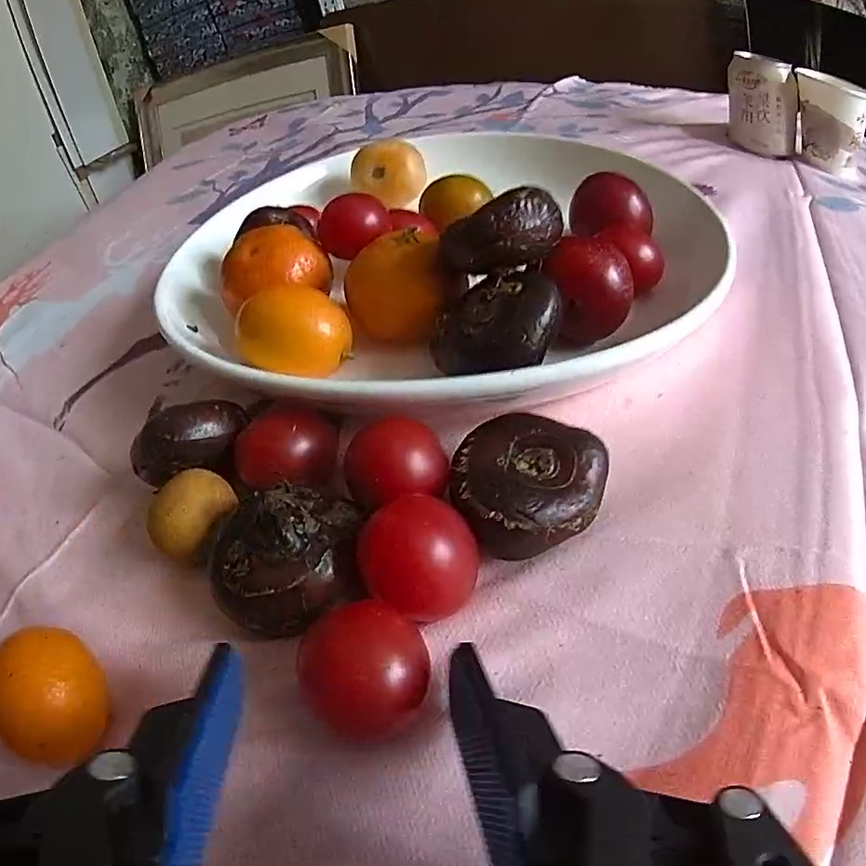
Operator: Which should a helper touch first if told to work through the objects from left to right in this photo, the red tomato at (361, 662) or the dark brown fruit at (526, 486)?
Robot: The red tomato
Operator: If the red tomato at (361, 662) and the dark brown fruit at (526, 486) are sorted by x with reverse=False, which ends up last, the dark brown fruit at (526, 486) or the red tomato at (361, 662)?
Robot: The dark brown fruit
